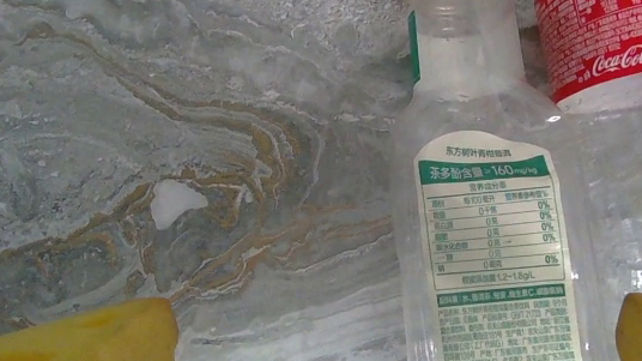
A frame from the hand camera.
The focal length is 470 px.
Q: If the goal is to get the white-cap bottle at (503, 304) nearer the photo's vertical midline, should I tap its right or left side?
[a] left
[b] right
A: b
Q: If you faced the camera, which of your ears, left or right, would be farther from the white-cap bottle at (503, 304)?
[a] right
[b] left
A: a
